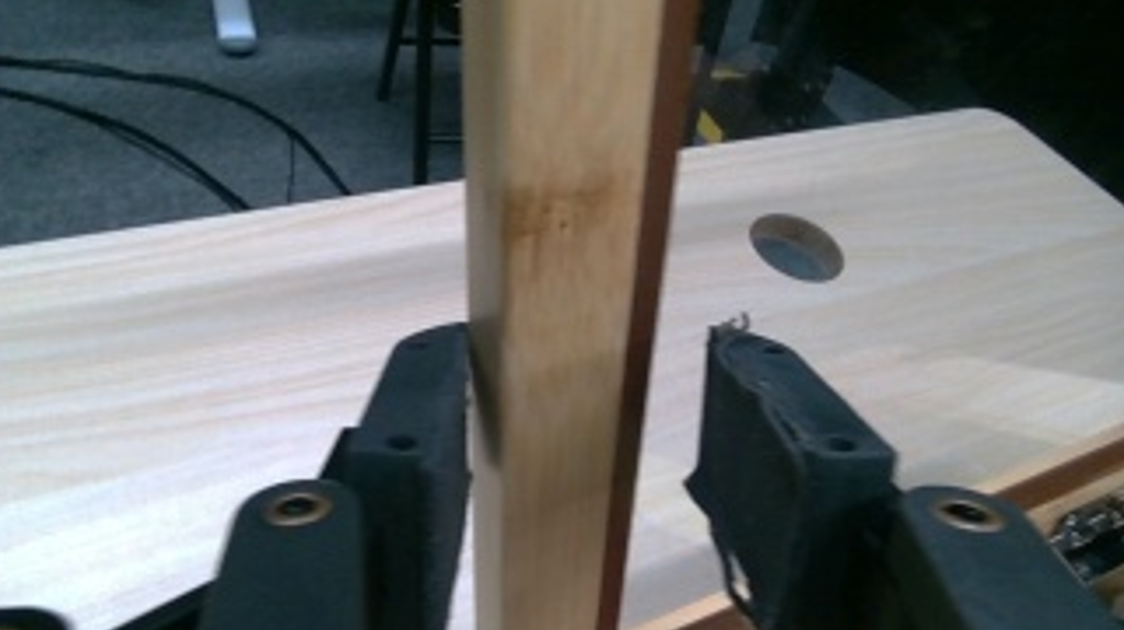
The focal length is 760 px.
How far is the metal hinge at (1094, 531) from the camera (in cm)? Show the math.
Real size ≈ 1.9 cm
Endpoints: (1082, 509), (1115, 567)
Apparent size = √((1115 − 1082)² + (567 − 509)²) = 67 px
Distance = focal length × real size ÷ apparent size = 760 × 1.9 ÷ 67 = 21.6 cm
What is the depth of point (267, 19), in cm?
157.6
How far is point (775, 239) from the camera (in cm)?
40.3
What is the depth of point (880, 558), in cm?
7.2
